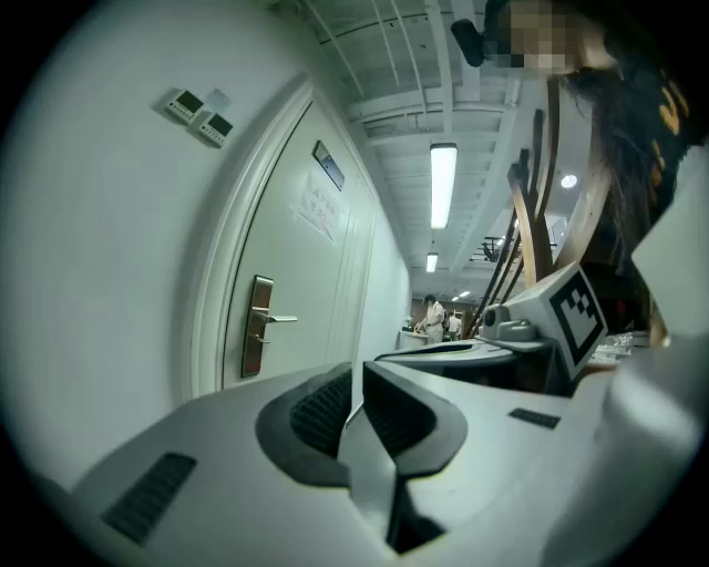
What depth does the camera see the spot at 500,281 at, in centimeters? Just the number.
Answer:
136.3
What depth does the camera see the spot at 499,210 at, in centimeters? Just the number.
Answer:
147.3
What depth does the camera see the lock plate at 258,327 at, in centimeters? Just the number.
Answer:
47.8
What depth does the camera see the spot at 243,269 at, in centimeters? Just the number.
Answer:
43.3
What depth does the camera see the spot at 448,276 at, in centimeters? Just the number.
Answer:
388.9
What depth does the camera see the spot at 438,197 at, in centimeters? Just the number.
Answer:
143.1
